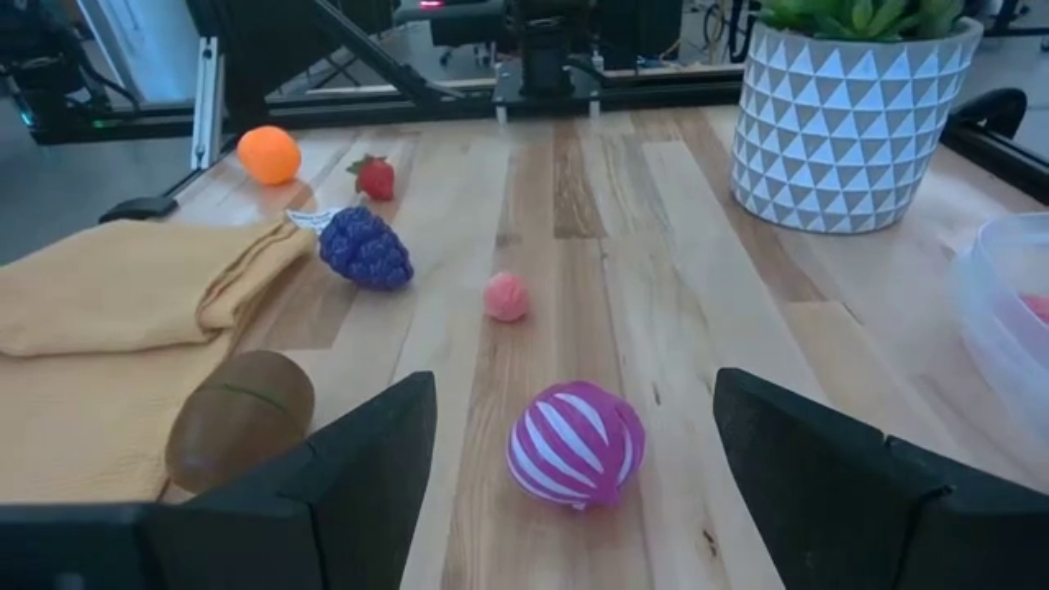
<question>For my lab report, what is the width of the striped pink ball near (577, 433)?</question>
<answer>I'd put it at 46 mm.</answer>
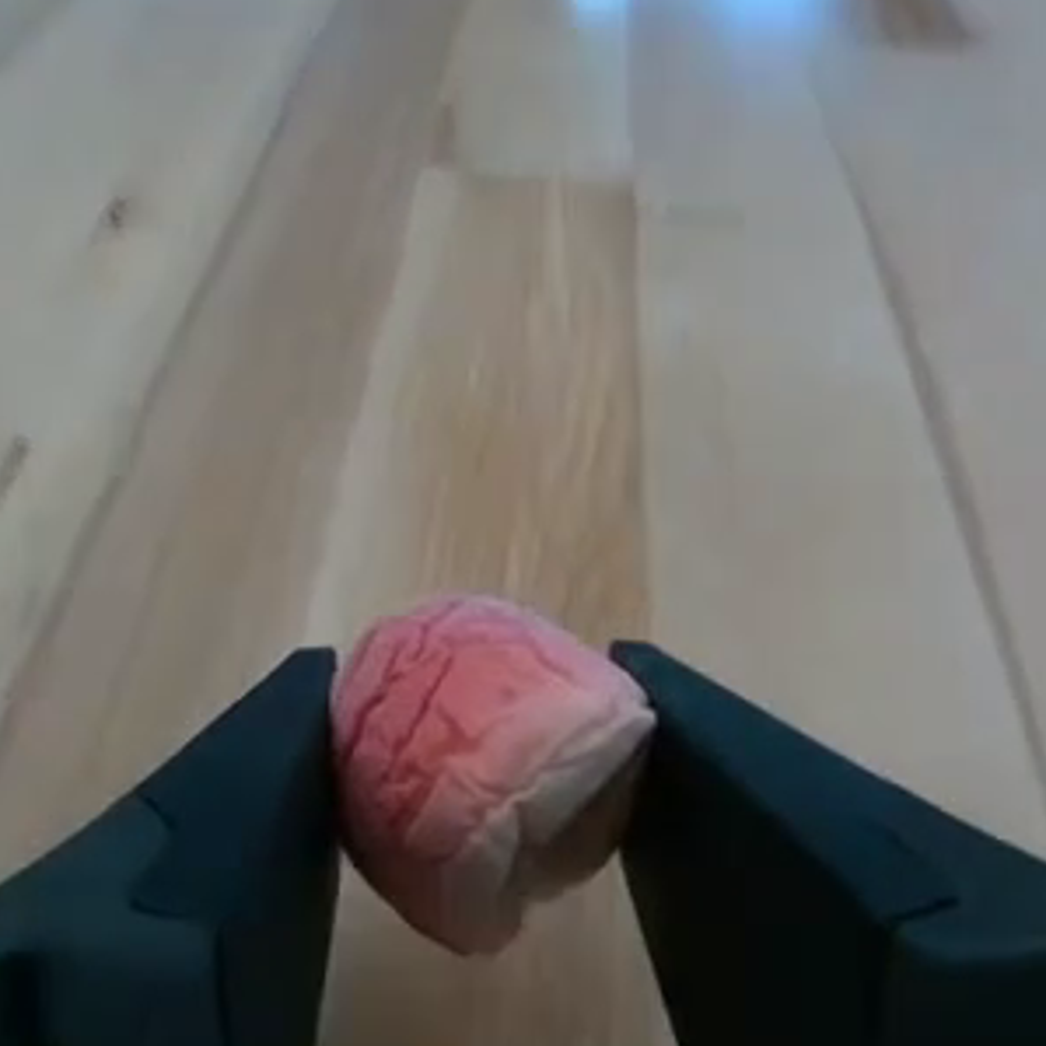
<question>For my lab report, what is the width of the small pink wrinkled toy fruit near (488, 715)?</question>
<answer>I'd put it at 26 mm.</answer>
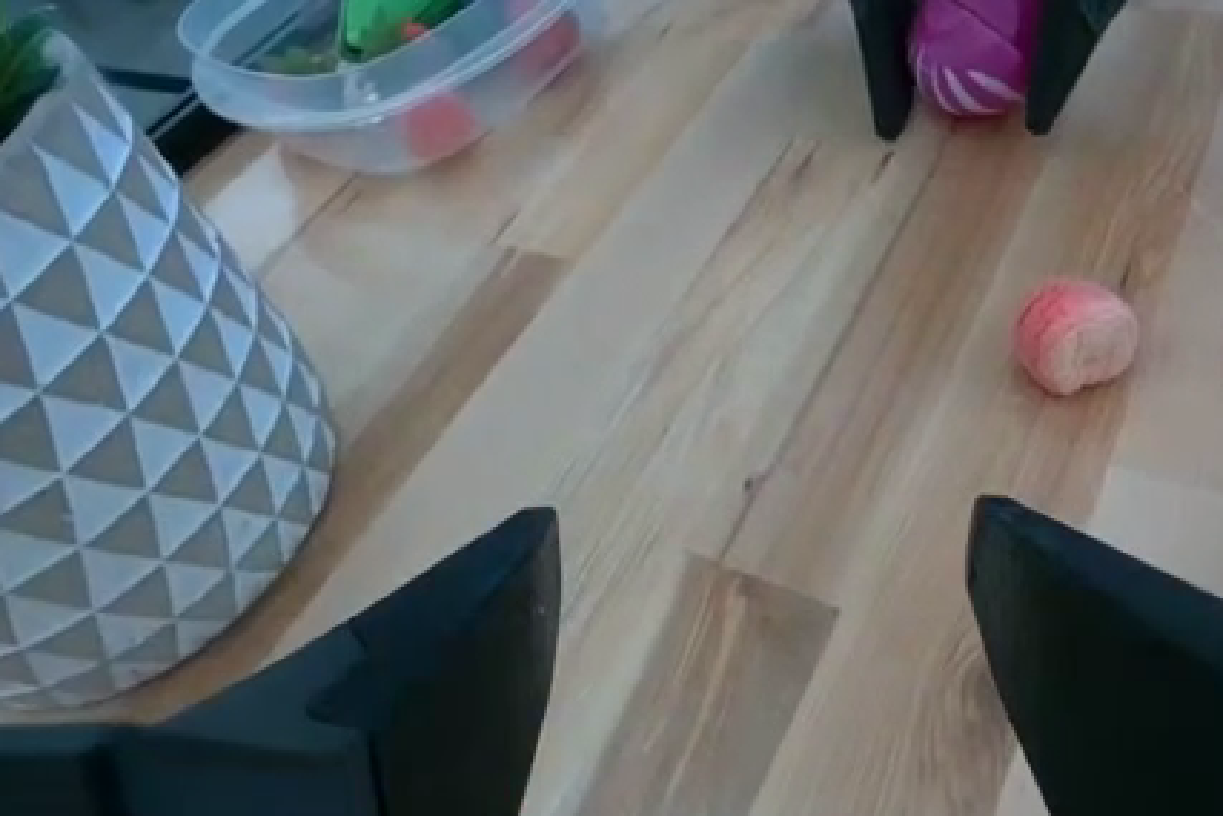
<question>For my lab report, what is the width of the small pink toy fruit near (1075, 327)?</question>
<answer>I'd put it at 27 mm.</answer>
